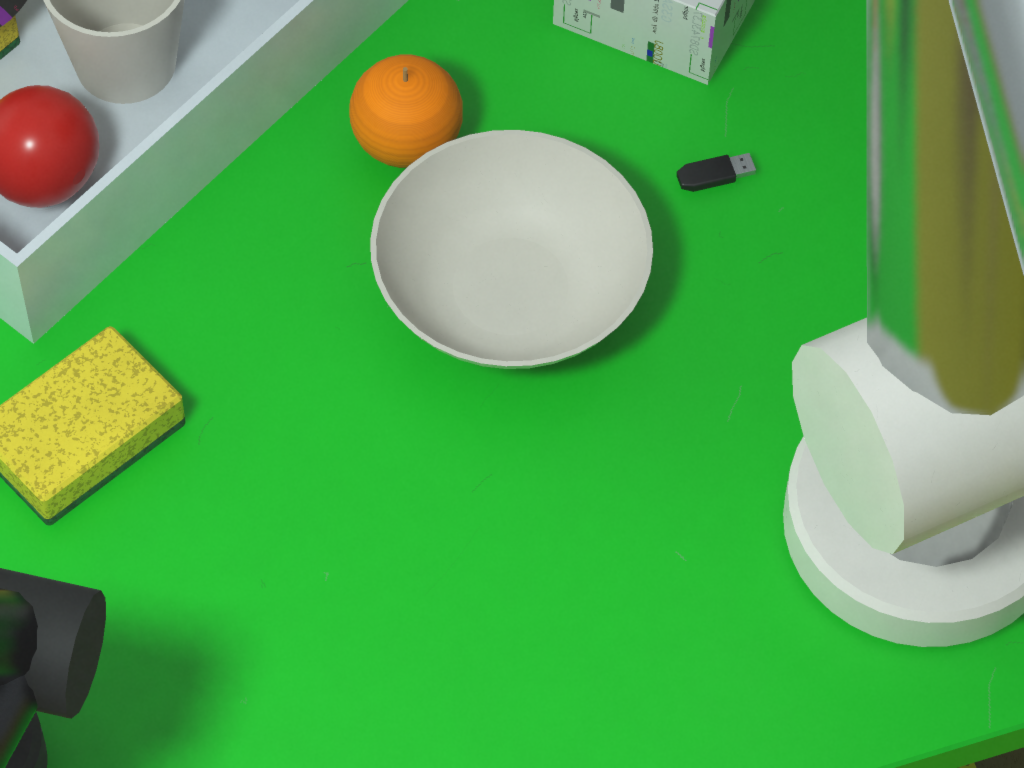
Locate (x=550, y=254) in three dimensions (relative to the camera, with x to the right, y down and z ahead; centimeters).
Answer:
(2.1, -7.0, 171.9)

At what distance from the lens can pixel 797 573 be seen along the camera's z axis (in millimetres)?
1627

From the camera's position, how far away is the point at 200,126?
1.697 meters

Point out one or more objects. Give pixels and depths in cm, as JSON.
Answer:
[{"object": "USB stick", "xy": [715, 172], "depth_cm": 174.5}, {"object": "bowl", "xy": [511, 248], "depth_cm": 172.1}]

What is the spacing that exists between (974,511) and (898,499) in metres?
0.051

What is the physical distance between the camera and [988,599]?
1581 mm

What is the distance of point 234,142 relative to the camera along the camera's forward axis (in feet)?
5.709

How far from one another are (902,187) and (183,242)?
485 millimetres

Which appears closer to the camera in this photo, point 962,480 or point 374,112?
point 962,480

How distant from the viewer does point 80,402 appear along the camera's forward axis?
1.638 meters

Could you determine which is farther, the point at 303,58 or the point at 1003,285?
the point at 303,58

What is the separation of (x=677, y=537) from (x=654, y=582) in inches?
1.14

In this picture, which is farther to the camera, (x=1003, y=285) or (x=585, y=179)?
(x=585, y=179)

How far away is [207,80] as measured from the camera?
1.776m

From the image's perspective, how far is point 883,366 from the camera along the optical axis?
1482 mm

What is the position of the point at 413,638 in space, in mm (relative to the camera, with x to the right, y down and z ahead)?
(-50, 128, 1604)

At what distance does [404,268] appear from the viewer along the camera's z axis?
1695 mm
